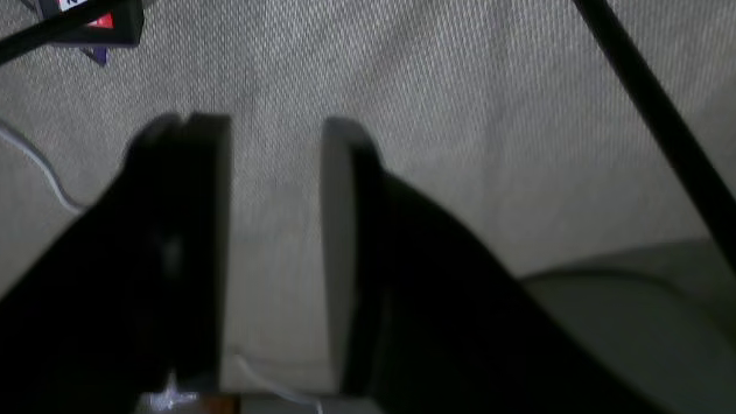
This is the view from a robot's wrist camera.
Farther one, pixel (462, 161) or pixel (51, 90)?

pixel (462, 161)

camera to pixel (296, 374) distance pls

about 138.9 centimeters

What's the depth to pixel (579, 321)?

about 115.3 centimeters

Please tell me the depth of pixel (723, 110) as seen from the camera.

about 93.0 centimeters

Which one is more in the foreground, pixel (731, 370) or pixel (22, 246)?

pixel (22, 246)

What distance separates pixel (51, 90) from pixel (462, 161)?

about 56.8 centimeters

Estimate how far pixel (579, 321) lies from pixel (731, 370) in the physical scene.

about 26.5 centimeters

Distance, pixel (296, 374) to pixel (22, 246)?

about 66.1 centimeters

